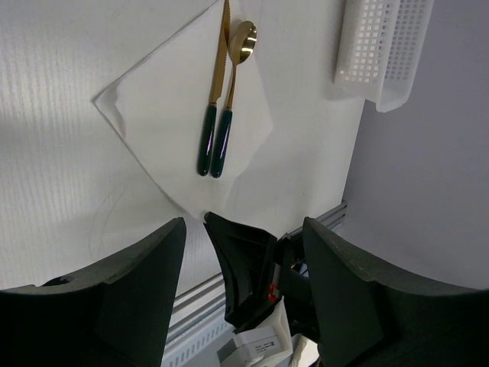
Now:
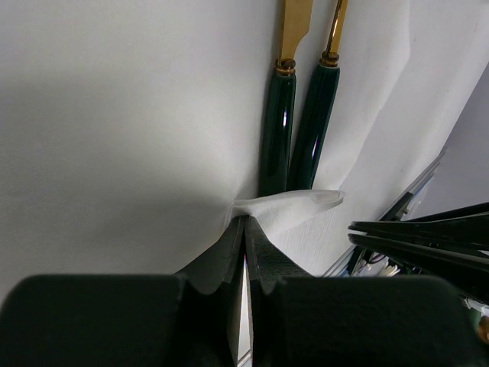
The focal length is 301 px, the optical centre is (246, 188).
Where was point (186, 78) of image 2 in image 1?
[183, 81]
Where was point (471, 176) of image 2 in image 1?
[365, 218]
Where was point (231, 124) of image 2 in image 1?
[194, 102]
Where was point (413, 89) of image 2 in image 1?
[287, 128]
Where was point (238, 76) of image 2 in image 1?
[197, 86]
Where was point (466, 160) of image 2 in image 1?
[360, 206]
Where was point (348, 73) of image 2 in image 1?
[241, 101]
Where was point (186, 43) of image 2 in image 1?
[184, 72]
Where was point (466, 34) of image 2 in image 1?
[317, 110]
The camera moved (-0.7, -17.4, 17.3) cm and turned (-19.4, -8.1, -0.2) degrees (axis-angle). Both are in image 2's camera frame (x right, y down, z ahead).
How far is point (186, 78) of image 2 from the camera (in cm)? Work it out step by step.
Same point in image 1: (183, 81)
Lens distortion: small
Without the rotation = (183, 81) rotated by (19.4, 8.1, 0.2) degrees = (219, -51)
Parallax in y = -51 − 78 = -129 px
Pixels from centre = -51 − 188 = -239 px
Depth = (focal length × move down − pixels from centre × move ahead) ÷ parallax = (301 × (-17.4) − (-239) × 17.3) ÷ (-129) = (-5237.4 − (-4134.7)) ÷ (-129) = -1102.7 ÷ (-129) = 8.5 cm
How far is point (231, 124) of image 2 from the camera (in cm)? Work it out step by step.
Same point in image 1: (194, 102)
Lens distortion: small
Without the rotation = (194, 102) rotated by (19.4, 8.1, 0.2) degrees = (233, -23)
Parallax in y = -23 − 124 = -147 px
Pixels from centre = -23 − 188 = -211 px
Depth = (focal length × move down − pixels from centre × move ahead) ÷ parallax = (301 × (-17.4) − (-211) × 17.3) ÷ (-147) = (-5237.4 − (-3650.3)) ÷ (-147) = -1587.1 ÷ (-147) = 10.8 cm
